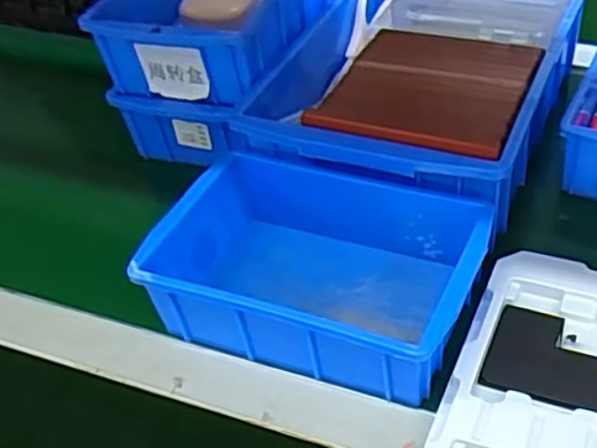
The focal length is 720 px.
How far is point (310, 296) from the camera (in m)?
0.44
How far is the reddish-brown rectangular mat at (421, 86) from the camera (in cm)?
52.3
